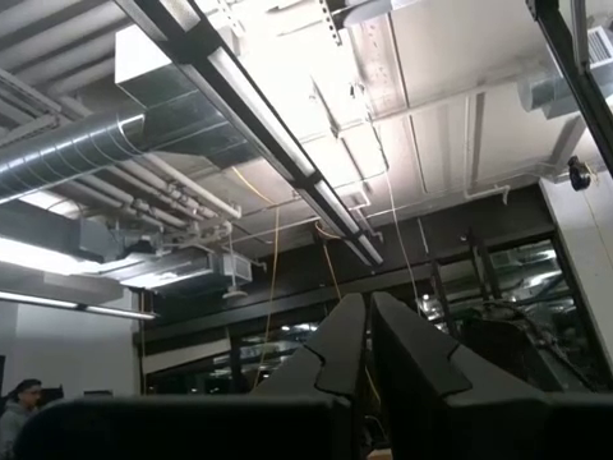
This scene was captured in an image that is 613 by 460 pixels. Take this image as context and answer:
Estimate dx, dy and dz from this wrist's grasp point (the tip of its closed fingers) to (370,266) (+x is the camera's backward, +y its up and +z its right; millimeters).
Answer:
(-4164, -358, 658)

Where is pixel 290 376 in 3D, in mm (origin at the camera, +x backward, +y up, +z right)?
(-63, -22, -2)

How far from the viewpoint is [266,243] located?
15.667ft

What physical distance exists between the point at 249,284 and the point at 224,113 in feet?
11.219

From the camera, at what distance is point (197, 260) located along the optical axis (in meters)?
4.586

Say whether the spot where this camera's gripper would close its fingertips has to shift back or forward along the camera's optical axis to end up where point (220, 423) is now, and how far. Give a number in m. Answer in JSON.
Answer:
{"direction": "back", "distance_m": 0.073}

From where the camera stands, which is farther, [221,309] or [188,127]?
[221,309]

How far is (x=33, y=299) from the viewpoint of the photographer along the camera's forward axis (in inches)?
157.53

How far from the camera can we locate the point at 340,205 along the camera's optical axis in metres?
2.979

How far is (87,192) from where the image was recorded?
3.514m

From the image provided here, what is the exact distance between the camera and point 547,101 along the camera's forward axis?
259.3cm

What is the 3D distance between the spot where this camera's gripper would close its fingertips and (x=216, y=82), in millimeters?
1747

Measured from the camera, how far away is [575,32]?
2.457ft

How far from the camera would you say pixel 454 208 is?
14.502 ft

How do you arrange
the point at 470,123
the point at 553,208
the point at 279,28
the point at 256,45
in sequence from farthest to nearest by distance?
the point at 553,208 > the point at 470,123 > the point at 256,45 > the point at 279,28

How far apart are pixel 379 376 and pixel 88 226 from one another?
162.08 inches

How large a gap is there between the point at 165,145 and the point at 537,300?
3552 mm

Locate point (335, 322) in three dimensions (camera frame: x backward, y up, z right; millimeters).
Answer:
(-85, -19, 6)

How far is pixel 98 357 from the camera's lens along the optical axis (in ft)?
15.429

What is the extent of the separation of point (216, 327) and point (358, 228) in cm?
249.7

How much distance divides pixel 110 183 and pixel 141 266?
143.8 centimetres

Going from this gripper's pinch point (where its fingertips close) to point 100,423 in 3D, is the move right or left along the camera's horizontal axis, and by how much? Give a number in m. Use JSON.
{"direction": "left", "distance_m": 0.035}

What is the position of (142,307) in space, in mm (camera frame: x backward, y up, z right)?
(-5209, -954, -2014)

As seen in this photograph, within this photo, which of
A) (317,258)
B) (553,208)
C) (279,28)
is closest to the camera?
(279,28)

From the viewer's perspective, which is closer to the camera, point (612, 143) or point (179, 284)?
point (612, 143)

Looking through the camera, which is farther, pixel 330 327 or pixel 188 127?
pixel 188 127

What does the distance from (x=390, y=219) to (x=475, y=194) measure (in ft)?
3.051
